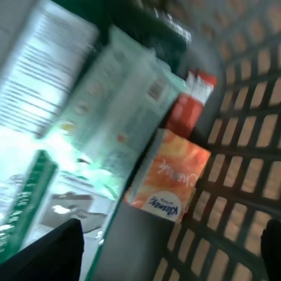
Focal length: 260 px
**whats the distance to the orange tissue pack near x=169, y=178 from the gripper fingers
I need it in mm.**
around 129 millimetres

